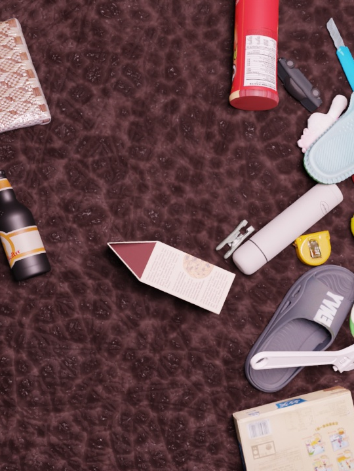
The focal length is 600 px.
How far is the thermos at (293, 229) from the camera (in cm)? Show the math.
Edge pixels: (236, 267), (337, 186)
Actual size parallel to the image plane ≈ 22.9 cm
Apparent size = √((337 - 236)² + (267 - 186)²) = 129 px
Distance = focal length · actual size / apparent size = 600 · 22.9 / 129 = 106.5 cm
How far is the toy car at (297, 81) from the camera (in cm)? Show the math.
Edge pixels: (278, 61), (318, 107)
Actual size parallel to the image plane ≈ 11.2 cm
Apparent size = √((318 - 278)² + (107 - 61)²) = 61 px
Distance = focal length · actual size / apparent size = 600 · 11.2 / 61 = 110.2 cm
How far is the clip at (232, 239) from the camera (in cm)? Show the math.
Edge pixels: (253, 226), (223, 256)
Actual size parallel to the image plane ≈ 7.5 cm
Apparent size = √((253 - 223)² + (256 - 226)²) = 42 px
Distance = focal length · actual size / apparent size = 600 · 7.5 / 42 = 107.1 cm
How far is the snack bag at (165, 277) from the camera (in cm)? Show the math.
Edge pixels: (108, 243), (227, 294)
Actual size parallel to the image plane ≈ 21.7 cm
Apparent size = √((227 - 108)² + (294 - 243)²) = 129 px
Distance = focal length · actual size / apparent size = 600 · 21.7 / 129 = 100.9 cm
